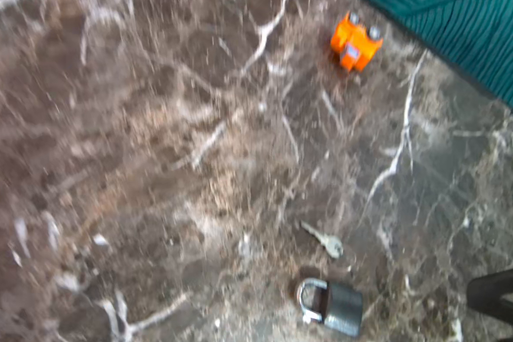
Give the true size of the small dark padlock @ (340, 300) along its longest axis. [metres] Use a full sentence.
Physically, the small dark padlock @ (340, 300) is about 0.048 metres in length.
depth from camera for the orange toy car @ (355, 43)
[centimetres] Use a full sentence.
The distance from the camera to the orange toy car @ (355, 43) is 27.6 centimetres.
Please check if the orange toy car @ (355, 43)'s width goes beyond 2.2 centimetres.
Yes.
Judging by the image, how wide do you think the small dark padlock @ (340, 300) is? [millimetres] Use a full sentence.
The physical width of the small dark padlock @ (340, 300) comes out to 30 millimetres.
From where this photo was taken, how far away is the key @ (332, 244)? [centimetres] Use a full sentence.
The key @ (332, 244) has a depth from the camera of 23.8 centimetres.
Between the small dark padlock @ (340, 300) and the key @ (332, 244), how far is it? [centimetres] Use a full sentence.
The vector from the key @ (332, 244) to the small dark padlock @ (340, 300) has a length of 4.3 centimetres.
